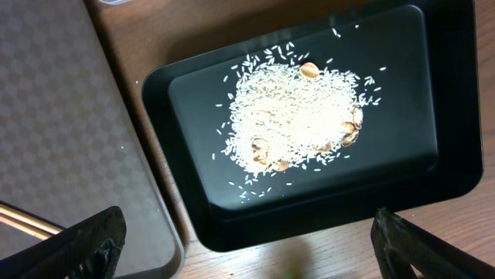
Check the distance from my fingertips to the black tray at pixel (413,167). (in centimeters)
I estimate 24.2 centimeters.
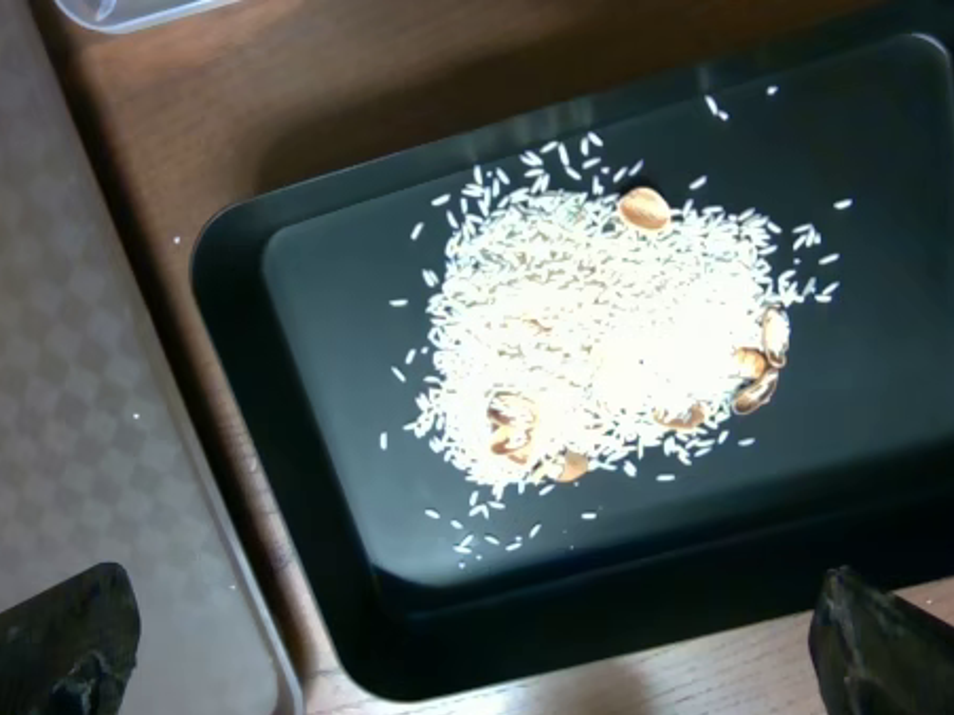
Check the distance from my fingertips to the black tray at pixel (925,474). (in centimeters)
I estimate 24.4 centimeters.
